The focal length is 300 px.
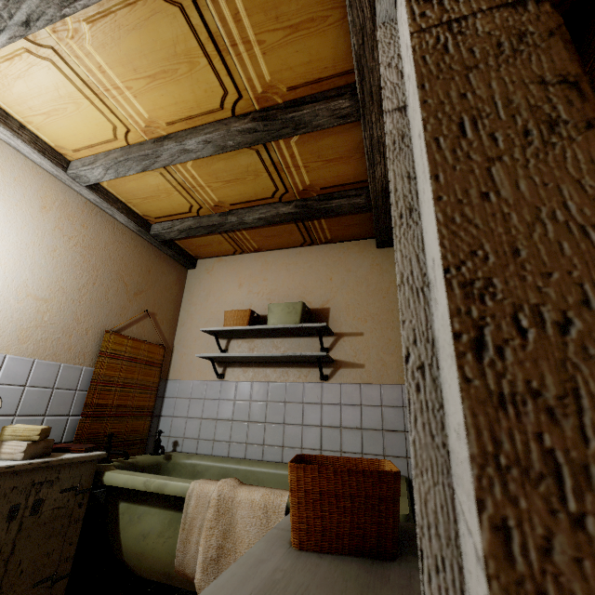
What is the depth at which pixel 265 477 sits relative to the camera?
246 centimetres

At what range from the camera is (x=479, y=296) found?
14.5 inches

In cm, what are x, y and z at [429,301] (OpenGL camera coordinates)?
(23, -1, -52)

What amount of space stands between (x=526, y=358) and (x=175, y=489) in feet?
6.61

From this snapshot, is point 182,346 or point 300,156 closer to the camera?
point 300,156

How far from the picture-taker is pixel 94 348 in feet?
8.16

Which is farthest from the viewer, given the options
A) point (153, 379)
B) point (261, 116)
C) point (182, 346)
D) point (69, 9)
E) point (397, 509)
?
point (182, 346)

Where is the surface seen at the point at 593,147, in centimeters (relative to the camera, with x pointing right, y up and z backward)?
(39, 20, -39)

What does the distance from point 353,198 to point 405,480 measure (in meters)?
2.17

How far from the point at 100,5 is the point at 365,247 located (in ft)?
8.21

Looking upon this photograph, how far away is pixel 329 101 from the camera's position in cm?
166

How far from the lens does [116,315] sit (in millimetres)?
2709

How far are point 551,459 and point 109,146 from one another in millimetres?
2742

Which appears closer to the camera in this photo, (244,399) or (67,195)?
(67,195)

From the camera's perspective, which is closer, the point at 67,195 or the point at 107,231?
the point at 67,195

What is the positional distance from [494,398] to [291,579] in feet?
2.03

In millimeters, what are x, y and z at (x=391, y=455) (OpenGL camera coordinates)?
(753, -1257, -2373)

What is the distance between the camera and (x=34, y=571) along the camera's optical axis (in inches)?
62.7

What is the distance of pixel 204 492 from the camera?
1680mm

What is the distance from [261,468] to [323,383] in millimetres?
868

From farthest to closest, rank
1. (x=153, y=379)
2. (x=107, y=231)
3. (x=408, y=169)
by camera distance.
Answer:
(x=153, y=379) > (x=107, y=231) > (x=408, y=169)

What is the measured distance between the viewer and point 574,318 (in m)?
0.33

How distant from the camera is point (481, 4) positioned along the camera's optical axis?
0.54 meters
